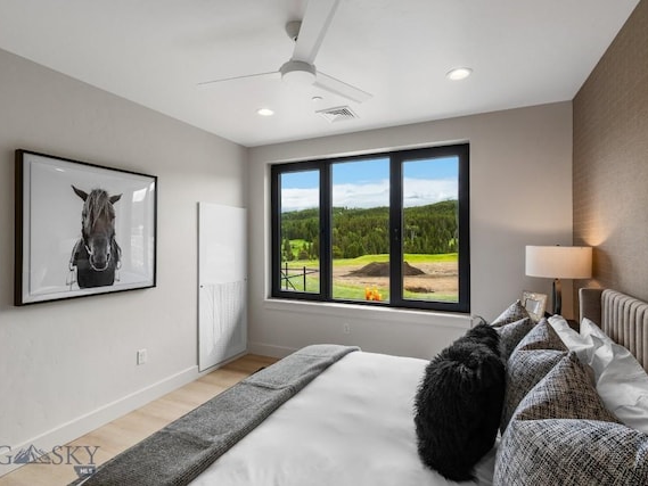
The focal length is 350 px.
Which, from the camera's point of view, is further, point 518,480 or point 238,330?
point 238,330

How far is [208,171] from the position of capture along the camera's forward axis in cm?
366

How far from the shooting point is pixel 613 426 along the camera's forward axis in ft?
2.50

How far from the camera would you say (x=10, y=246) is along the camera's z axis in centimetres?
212

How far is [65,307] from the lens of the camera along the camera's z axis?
2413 millimetres

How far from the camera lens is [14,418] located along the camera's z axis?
6.96 ft

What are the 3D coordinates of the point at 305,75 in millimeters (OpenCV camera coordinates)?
(-98, -903, 1886)

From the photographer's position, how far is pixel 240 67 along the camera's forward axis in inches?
90.5

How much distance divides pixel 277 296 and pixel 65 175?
2.50 meters

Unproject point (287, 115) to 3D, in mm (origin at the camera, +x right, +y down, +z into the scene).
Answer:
(-331, -1160, 3183)

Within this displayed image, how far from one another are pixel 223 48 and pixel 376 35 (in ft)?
2.92

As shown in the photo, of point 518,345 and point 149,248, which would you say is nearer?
point 518,345

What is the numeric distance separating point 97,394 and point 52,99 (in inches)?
82.5

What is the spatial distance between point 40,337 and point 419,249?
10.3 ft

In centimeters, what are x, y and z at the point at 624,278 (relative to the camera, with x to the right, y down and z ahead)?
(163, 19, 189)

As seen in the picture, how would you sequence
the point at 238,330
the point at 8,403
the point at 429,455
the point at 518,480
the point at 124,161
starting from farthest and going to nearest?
1. the point at 238,330
2. the point at 124,161
3. the point at 8,403
4. the point at 429,455
5. the point at 518,480

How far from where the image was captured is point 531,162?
2.98 metres

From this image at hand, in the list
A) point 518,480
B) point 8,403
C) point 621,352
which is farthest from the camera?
point 8,403

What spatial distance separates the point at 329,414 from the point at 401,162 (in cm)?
273

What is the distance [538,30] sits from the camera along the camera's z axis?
73.9 inches

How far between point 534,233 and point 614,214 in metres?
0.96

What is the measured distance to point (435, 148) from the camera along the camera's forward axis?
3.48 metres

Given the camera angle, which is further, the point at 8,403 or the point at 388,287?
the point at 388,287
